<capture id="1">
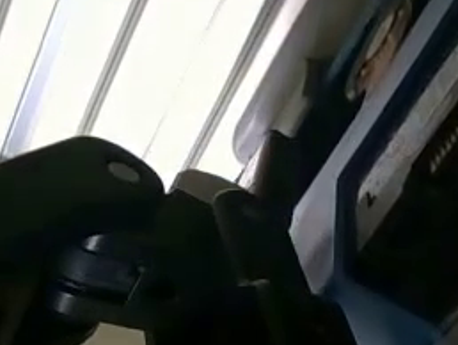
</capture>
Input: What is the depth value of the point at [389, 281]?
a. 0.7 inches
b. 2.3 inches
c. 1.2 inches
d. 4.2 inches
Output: d.
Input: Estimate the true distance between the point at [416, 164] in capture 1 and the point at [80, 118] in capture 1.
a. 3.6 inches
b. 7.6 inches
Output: b.
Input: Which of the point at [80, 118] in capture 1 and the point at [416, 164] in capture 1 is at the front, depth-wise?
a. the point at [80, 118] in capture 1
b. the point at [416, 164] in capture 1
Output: b.
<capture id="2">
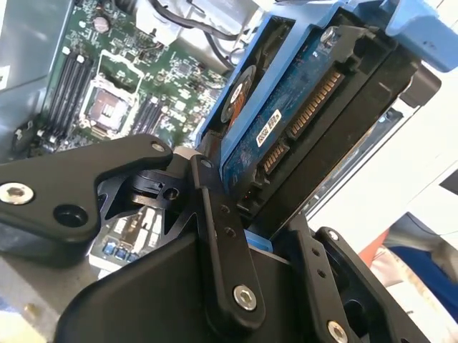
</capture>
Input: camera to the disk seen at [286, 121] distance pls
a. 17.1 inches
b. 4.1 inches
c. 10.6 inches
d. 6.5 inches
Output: b.
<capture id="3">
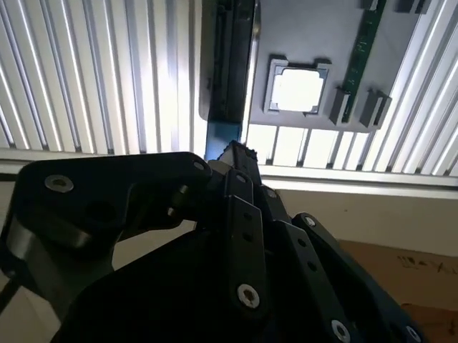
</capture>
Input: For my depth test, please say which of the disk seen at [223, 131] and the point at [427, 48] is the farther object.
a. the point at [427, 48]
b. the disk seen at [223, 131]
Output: a.
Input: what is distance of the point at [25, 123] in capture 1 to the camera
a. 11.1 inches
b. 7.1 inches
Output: a.
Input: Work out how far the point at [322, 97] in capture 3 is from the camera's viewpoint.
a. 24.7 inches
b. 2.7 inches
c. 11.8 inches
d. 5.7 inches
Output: c.
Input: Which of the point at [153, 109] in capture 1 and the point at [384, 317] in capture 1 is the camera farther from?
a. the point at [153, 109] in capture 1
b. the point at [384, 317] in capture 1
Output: a.
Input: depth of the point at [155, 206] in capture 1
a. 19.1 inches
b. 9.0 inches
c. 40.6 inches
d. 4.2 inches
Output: d.
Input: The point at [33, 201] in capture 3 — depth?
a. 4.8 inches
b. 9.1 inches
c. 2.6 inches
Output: c.
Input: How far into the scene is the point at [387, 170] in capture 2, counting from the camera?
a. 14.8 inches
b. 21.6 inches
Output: b.
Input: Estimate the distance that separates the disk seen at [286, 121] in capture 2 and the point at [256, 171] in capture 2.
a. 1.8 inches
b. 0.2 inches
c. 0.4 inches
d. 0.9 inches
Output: d.
